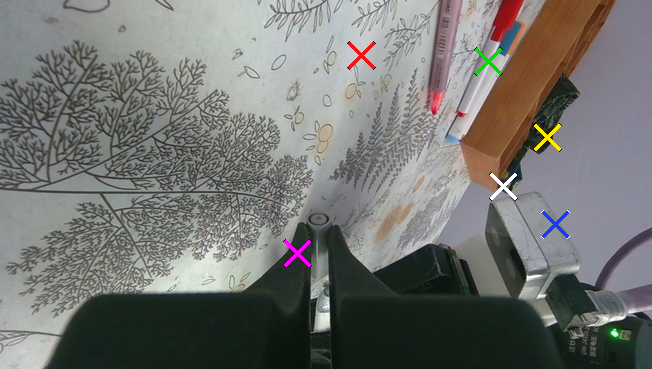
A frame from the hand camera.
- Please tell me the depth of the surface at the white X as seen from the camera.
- Estimated at 55.9 centimetres.
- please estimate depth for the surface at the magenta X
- Estimated at 10.6 centimetres.
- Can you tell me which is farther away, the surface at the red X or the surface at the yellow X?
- Farther: the surface at the yellow X
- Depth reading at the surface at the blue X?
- Maybe 14.8 centimetres.
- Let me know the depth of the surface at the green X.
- That's 28.9 centimetres.
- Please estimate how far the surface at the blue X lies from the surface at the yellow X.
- Estimated: 44.2 centimetres.
